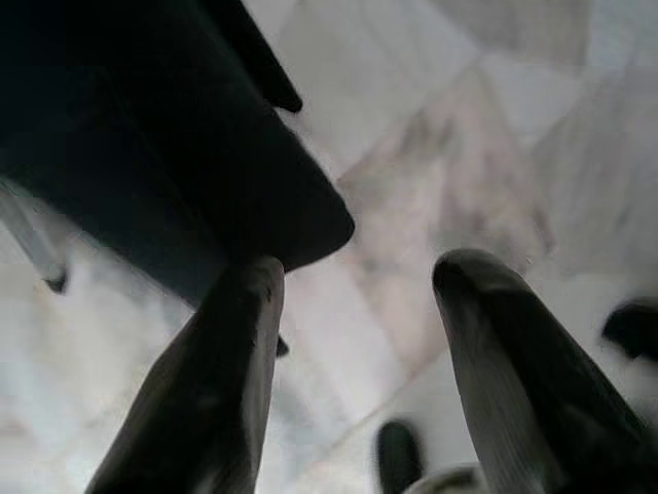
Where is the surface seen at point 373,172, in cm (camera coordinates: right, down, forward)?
(7.0, -12.7, 68.3)

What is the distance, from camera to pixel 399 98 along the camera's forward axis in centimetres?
70.7

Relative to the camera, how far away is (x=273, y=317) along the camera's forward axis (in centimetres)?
8.1

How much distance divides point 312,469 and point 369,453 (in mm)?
90

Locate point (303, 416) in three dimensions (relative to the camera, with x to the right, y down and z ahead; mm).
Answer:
(-41, 252, 636)

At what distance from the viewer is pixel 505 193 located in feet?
2.181

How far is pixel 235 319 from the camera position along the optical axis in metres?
0.066

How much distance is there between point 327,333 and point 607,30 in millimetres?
779

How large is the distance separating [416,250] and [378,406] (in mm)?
243

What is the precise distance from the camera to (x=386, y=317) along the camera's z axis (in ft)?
2.125

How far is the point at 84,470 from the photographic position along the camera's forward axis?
0.647 metres

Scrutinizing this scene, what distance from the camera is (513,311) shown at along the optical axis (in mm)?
70

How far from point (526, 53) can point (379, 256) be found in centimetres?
46.8

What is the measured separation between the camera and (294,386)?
2.111ft

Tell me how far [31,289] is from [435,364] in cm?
66.8

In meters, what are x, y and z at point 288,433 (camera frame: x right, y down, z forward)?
(-0.064, 0.278, 0.635)

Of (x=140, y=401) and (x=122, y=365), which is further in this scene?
(x=122, y=365)

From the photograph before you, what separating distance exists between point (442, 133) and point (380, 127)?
4.01 inches

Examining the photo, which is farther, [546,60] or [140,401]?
[546,60]

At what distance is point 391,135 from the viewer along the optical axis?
27.27 inches

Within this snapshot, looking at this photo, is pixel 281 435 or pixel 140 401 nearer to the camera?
pixel 140 401
